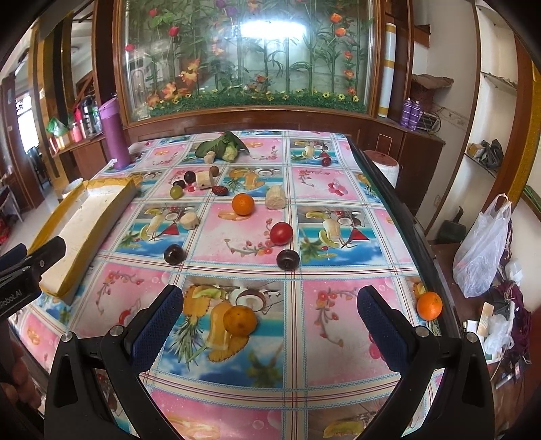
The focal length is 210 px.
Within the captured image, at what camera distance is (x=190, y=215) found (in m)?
0.30

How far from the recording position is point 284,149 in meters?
0.53

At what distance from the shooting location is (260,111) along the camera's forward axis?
3.822ft

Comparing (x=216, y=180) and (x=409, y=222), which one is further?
(x=216, y=180)

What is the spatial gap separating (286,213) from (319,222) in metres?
0.06

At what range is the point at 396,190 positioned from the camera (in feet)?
4.33

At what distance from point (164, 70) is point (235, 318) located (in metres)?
1.57

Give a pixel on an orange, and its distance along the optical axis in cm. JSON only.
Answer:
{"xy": [240, 320], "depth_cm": 17.7}

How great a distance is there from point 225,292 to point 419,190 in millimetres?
1680

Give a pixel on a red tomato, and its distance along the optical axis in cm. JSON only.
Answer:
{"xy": [280, 233], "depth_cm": 26.9}

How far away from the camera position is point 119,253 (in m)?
0.26

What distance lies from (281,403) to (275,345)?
61 mm

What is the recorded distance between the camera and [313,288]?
231 mm

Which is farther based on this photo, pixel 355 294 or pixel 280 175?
pixel 280 175

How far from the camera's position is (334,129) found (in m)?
1.22

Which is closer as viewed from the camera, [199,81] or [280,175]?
[280,175]

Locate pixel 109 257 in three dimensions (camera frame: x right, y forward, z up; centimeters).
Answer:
(-25.3, 25.5, -5.0)

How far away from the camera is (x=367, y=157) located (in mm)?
515

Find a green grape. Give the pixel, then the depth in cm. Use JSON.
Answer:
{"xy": [176, 192], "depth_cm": 35.7}

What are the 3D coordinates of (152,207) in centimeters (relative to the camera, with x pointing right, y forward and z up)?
(-21.9, 34.6, 3.4)

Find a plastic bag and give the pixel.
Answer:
(483, 250)
